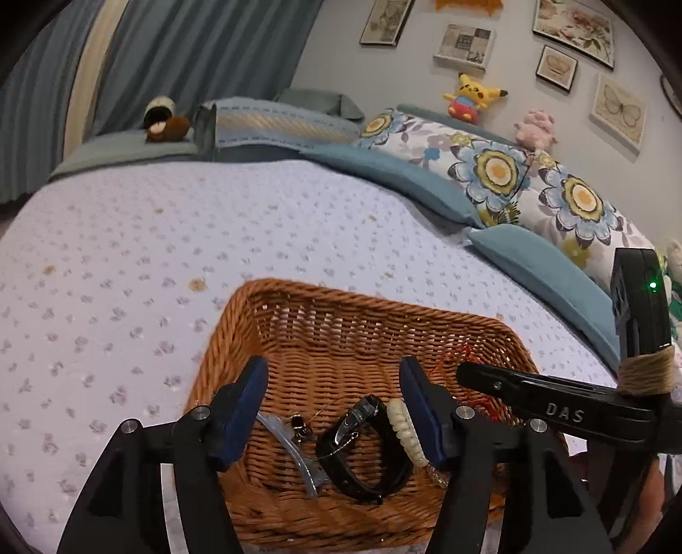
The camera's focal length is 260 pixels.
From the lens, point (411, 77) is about 1.040 metres away.
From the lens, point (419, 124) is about 0.862 metres away.
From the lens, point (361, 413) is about 0.142 metres away.
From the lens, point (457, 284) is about 0.461 metres away.
